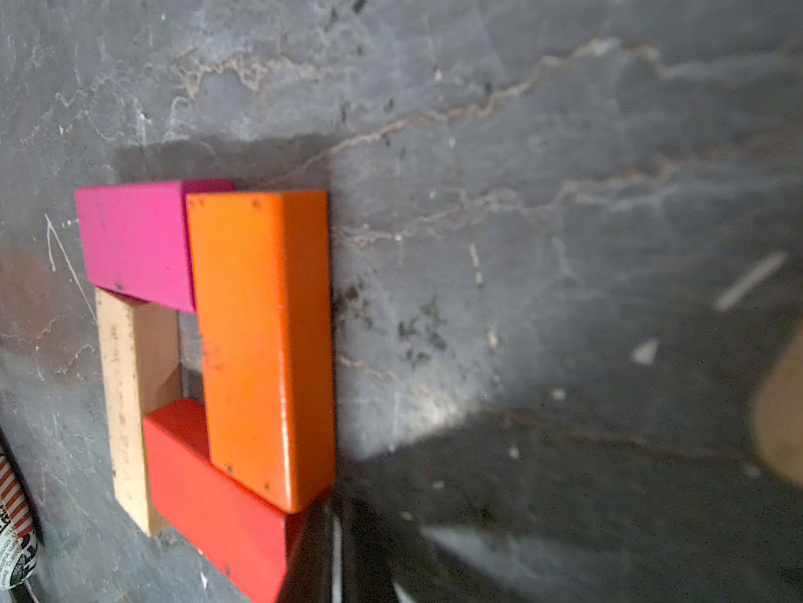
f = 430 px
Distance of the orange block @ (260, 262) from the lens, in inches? 3.2 inches
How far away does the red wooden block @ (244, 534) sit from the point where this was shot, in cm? 10.0 centimetres
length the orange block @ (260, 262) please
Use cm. 6.1 centimetres
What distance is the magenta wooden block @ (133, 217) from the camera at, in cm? 11.0 centimetres
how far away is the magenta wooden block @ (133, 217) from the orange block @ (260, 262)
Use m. 0.049 metres
